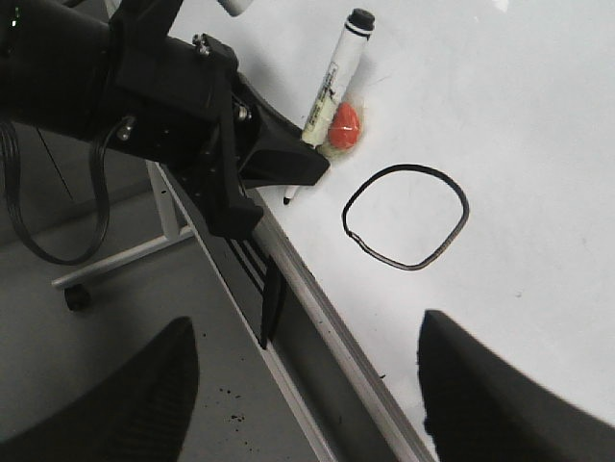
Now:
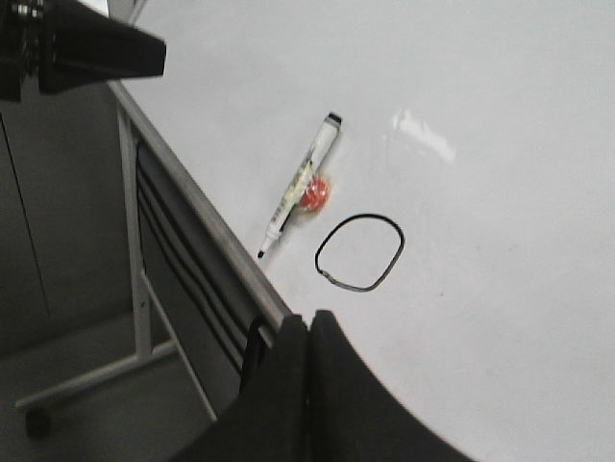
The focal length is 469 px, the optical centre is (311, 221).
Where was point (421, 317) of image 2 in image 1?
[485, 318]
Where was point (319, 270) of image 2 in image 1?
[347, 232]
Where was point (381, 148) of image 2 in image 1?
[441, 67]
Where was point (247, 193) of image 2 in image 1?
hidden
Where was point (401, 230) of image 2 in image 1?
[464, 195]
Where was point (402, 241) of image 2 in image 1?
[465, 211]
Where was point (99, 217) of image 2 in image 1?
hidden
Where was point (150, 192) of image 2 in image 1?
hidden
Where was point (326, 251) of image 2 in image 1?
[357, 208]
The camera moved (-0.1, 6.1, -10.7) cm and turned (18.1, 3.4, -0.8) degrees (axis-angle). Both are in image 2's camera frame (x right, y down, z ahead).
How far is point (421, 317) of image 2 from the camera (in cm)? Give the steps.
Same point in image 1: (485, 318)
Lens distortion: small
Corrected for the turn = (485, 318) rotated by (-18.1, -3.4, 0.8) degrees = (471, 488)
Disparity in y = 488 - 317 = 171 px
Pixels from centre = 488 - 221 = 267 px
Depth = (focal length * move down - pixels from centre * move ahead) / disparity = (469 * 6.1 - 267 * (-10.7)) / 171 = (2860.9 - (-2856.9)) / 171 = 5717.8 / 171 = 33.4 cm
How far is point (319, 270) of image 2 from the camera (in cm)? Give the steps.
Same point in image 1: (347, 232)
Lens distortion: small
Corrected for the turn = (347, 232) rotated by (-18.1, -3.4, 0.8) degrees = (319, 387)
Disparity in y = 387 - 270 = 117 px
Pixels from centre = 387 - 221 = 166 px
Depth = (focal length * move down - pixels from centre * move ahead) / disparity = (469 * 6.1 - 166 * (-10.7)) / 117 = (2860.9 - (-1776.2)) / 117 = 4637.1 / 117 = 39.6 cm
